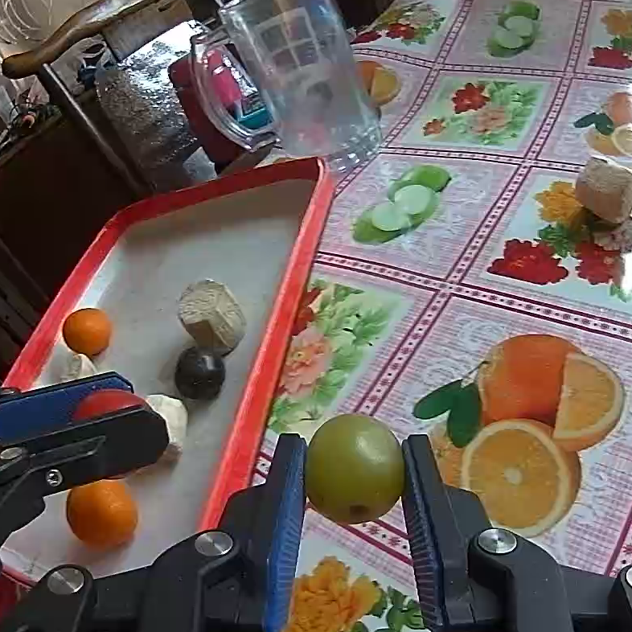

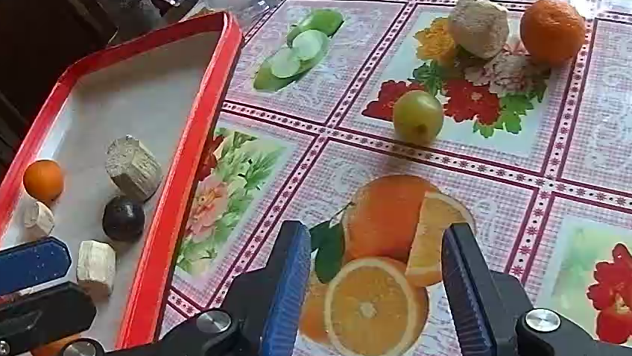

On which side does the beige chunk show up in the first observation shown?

Left.

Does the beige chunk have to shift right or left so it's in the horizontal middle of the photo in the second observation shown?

Left.

